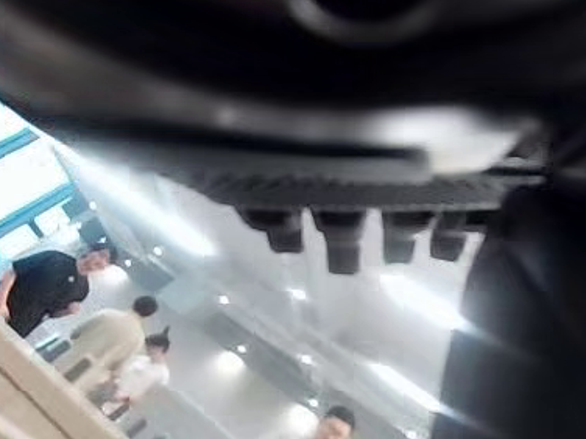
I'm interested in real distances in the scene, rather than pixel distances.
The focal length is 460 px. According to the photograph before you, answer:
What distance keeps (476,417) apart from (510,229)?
0.106 feet

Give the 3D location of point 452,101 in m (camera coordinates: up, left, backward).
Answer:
(0.013, -0.018, -0.052)

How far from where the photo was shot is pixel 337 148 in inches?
2.36

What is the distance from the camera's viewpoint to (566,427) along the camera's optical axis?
5.9 centimetres

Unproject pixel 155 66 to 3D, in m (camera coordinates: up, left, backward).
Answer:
(0.016, 0.014, -0.056)

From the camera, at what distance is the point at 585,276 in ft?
0.19

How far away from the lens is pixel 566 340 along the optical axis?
6.0 cm

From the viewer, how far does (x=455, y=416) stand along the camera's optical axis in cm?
7.3

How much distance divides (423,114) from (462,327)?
4.1 cm

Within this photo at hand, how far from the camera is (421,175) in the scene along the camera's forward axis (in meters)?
0.06

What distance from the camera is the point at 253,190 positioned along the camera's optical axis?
3.14 inches

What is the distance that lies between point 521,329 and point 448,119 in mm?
35

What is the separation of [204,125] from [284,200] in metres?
0.03

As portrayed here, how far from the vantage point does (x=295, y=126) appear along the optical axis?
5.8 cm

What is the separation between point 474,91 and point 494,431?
5.2 cm

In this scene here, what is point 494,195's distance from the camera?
72 mm

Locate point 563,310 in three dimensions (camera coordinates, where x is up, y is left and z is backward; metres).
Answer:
(-0.013, -0.039, -0.060)
